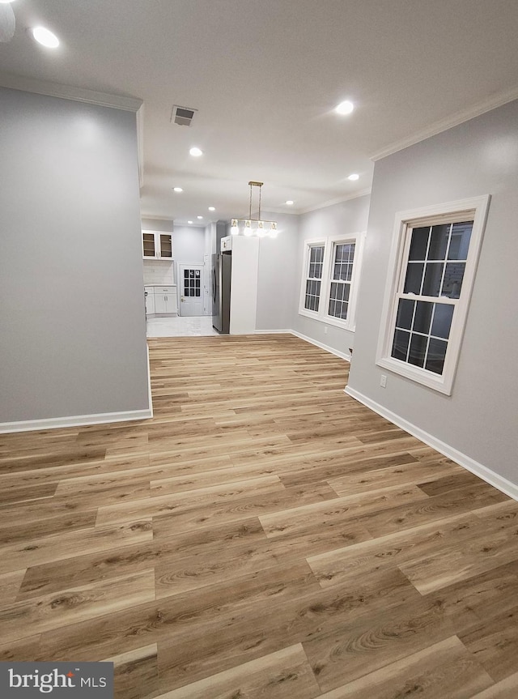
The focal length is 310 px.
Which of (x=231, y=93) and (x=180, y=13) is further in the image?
(x=231, y=93)

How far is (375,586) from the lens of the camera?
5.32 ft

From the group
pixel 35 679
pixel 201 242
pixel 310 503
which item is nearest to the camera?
pixel 35 679

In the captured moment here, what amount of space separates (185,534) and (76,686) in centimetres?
76

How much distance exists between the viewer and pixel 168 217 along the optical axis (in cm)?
877

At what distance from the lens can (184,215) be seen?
8.21m

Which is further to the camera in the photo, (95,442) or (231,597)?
(95,442)

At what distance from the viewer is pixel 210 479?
2.37 m

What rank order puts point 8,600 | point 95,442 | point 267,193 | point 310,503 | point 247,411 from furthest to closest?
1. point 267,193
2. point 247,411
3. point 95,442
4. point 310,503
5. point 8,600

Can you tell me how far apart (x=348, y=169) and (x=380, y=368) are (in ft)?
8.49

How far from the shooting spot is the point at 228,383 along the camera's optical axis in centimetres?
442

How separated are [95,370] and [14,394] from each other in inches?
26.9

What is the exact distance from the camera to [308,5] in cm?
157

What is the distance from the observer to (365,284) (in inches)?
150

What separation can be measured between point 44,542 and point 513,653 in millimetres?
2356

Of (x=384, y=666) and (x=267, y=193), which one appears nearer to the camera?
(x=384, y=666)

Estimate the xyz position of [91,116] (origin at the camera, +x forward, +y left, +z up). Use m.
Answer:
(2.55, 1.36, 1.90)

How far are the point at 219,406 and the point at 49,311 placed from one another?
6.31 ft

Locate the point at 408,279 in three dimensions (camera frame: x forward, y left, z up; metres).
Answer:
(3.35, -1.59, 0.74)

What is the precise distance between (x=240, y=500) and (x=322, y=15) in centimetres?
286

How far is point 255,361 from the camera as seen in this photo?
18.1 ft

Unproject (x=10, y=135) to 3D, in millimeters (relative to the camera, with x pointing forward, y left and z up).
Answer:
(2412, 1905, 1641)

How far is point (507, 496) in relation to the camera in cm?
233
